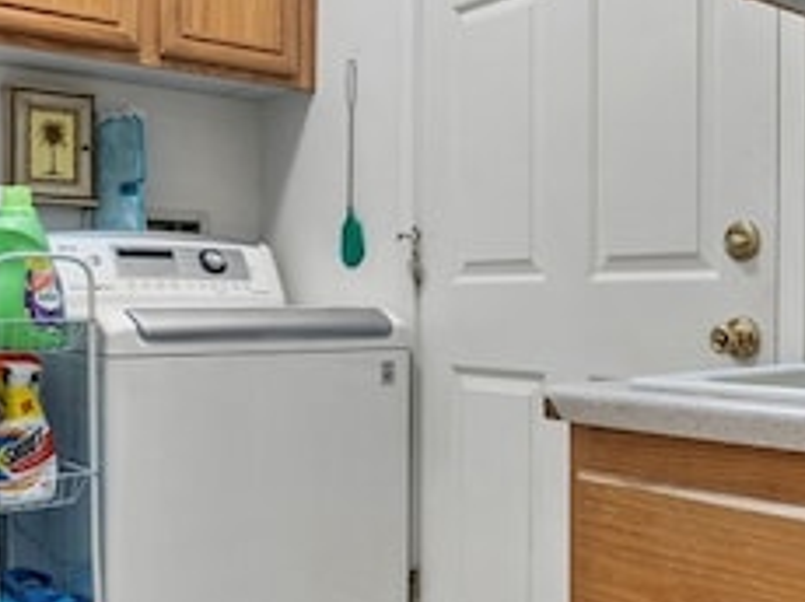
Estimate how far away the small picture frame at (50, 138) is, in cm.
254.7
